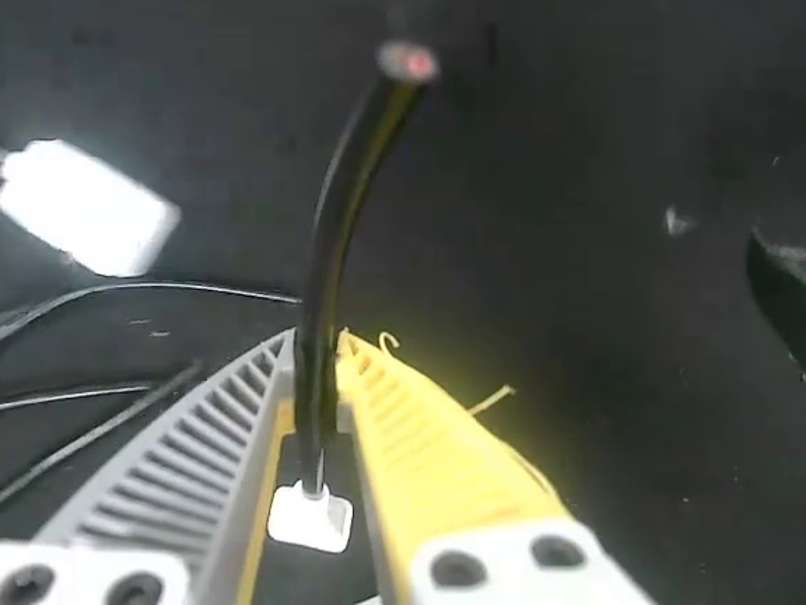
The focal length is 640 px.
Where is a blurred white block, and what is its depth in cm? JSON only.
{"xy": [86, 207], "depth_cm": 23.1}
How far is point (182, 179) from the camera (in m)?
0.24
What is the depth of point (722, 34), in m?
0.24
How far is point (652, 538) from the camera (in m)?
0.23
